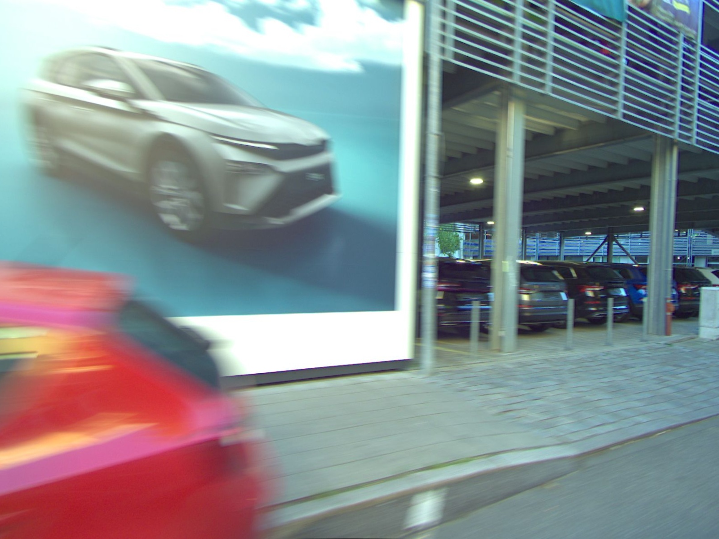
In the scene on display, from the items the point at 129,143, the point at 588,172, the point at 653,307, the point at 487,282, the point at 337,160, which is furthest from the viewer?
the point at 588,172

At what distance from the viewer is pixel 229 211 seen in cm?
480

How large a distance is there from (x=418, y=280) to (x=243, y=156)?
106 inches

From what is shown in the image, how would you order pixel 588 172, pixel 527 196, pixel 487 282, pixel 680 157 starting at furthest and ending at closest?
1. pixel 527 196
2. pixel 588 172
3. pixel 680 157
4. pixel 487 282

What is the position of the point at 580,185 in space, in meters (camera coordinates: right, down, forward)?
(10.47, -3.84, 21.11)

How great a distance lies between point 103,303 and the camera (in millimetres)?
1634

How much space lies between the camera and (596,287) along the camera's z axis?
428 inches

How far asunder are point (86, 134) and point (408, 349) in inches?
185

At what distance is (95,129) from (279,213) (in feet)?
6.36

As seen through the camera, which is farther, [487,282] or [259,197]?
[487,282]

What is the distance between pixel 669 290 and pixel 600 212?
16925 millimetres

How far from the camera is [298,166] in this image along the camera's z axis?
206 inches

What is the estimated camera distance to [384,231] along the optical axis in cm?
588

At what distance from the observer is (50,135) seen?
3.94 metres

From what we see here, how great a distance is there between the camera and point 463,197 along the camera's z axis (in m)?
23.3

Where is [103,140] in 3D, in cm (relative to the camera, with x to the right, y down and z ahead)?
(-243, -118, 418)

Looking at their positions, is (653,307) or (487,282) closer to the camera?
(487,282)

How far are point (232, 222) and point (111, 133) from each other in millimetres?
1398

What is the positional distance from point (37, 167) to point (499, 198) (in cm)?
680

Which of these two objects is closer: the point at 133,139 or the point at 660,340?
the point at 133,139

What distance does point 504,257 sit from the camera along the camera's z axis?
769 cm

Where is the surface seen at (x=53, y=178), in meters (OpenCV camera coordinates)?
(-2.80, -0.80, 4.01)

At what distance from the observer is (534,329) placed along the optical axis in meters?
10.6
